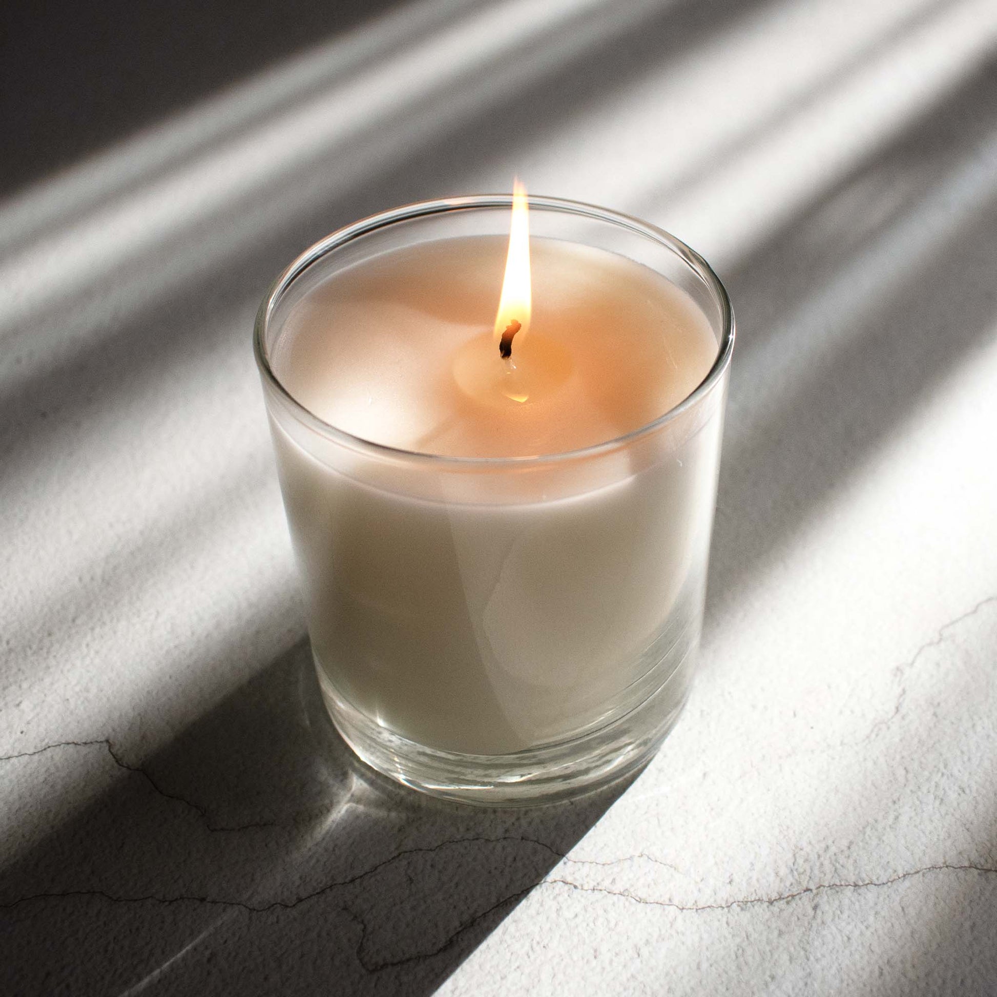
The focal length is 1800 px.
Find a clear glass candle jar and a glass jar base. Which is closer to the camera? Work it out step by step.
Clear glass candle jar: pixel (499, 549), depth ≈ 29.7 cm
Glass jar base: pixel (519, 766), depth ≈ 33.9 cm
Depths: 29.7 < 33.9
Closer: clear glass candle jar
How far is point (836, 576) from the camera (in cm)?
40.0
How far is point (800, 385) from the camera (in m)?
0.46
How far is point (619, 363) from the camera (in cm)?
31.5
